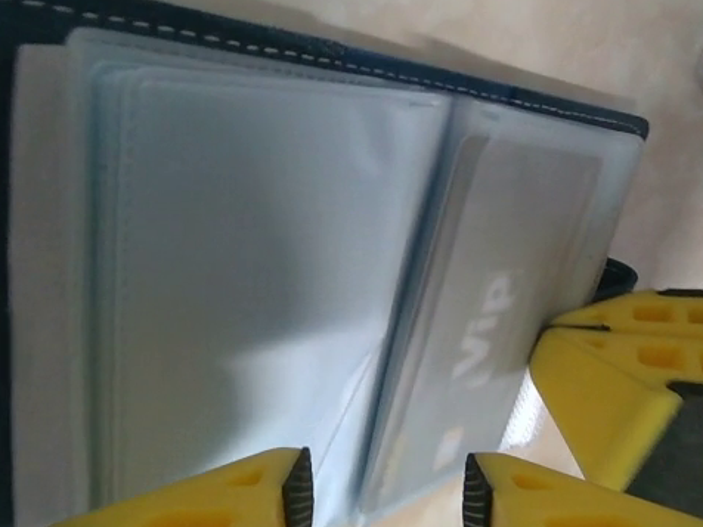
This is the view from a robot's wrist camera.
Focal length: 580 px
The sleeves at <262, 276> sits 9 cm from the camera.
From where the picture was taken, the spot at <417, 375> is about 12 cm away.
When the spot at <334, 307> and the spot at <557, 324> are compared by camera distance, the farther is the spot at <557, 324>.
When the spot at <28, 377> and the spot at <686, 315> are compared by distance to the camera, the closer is the spot at <28, 377>.
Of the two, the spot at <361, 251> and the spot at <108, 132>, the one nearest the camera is the spot at <108, 132>.
